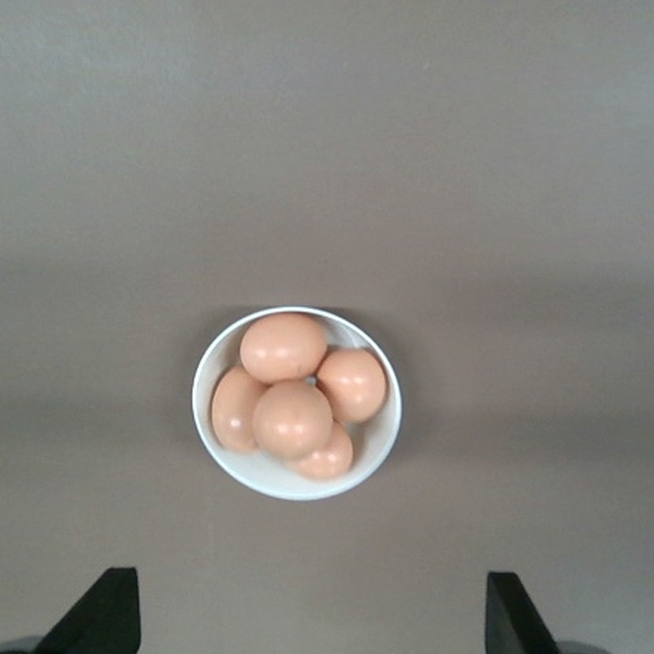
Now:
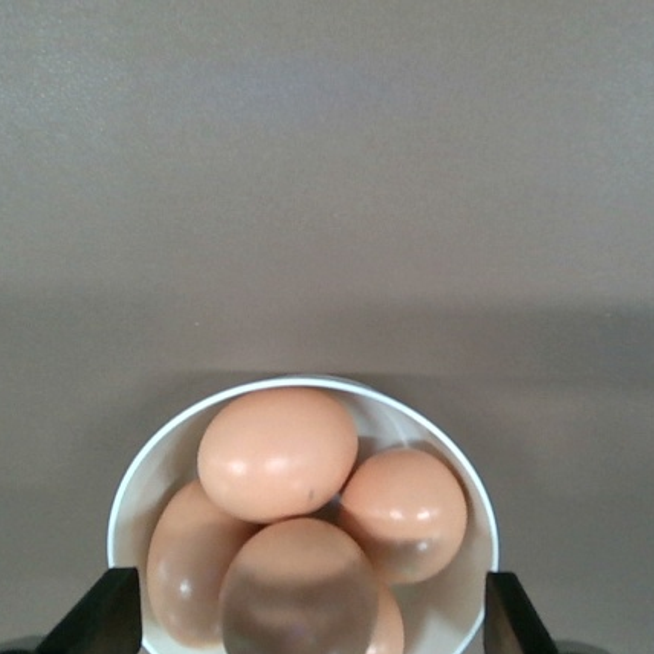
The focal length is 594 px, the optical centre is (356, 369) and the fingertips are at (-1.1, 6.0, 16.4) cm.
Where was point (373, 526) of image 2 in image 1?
[332, 387]
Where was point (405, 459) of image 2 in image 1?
[352, 352]
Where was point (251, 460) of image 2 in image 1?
[268, 349]
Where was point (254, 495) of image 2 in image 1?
[269, 368]
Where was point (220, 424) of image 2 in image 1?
[252, 331]
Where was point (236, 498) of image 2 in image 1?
[260, 369]
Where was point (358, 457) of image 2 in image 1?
[327, 352]
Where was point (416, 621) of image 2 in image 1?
[360, 445]
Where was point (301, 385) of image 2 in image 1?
[296, 311]
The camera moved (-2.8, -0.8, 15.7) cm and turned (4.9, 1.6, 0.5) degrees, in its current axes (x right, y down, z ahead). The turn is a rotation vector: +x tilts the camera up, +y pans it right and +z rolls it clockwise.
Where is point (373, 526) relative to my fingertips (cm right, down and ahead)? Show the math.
Same point in image 1: (332, 387)
Lens distortion: small
Corrected for the turn = (332, 387) rotated by (-4.9, -1.6, -0.5) degrees = (316, 438)
Parallax in y = 438 - 526 = -88 px
Pixels from centre = 438 - 369 = 69 px
Depth = (focal length * move down - pixels from centre * move ahead) / parallax = (594 * (-0.8) - 69 * 15.7) / (-88) = (-475.2 - 1083.3) / (-88) = -1558.5 / (-88) = 17.7 cm
Right of the camera = (x - centre x) * depth / focal length = (373 - 356) * 17.7 / 594 = 0.5 cm
Down from the camera = (y - centre y) * depth / focal length = (526 - 369) * 17.7 / 594 = 4.7 cm
Offset = (right, down, depth) - fingertips = (0.5, 4.7, 17.7) - (-1.1, 6.0, 16.4) = (1.6, -1.3, 1.3) cm
Between the fingers? maybe
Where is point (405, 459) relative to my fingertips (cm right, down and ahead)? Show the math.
Same point in image 1: (352, 352)
Lens distortion: small
Corrected for the turn = (352, 352) rotated by (-4.9, -1.6, -0.5) degrees = (335, 403)
Parallax in x = 335 - 405 = -70 px
Pixels from centre = 335 - 356 = -21 px
Depth = (focal length * move right - pixels from centre * move ahead) / parallax = (594 * (-2.8) - (-21) * 15.7) / (-70) = (-1663.2 - (-329.7)) / (-70) = -1333.5 / (-70) = 19.1 cm
Right of the camera = (x - centre x) * depth / focal length = (405 - 356) * 19.1 / 594 = 1.6 cm
Down from the camera = (y - centre y) * depth / focal length = (459 - 369) * 19.1 / 594 = 2.9 cm
Offset = (right, down, depth) - fingertips = (1.6, 2.9, 19.1) - (-1.1, 6.0, 16.4) = (2.7, -3.1, 2.7) cm
Between the fingers? no
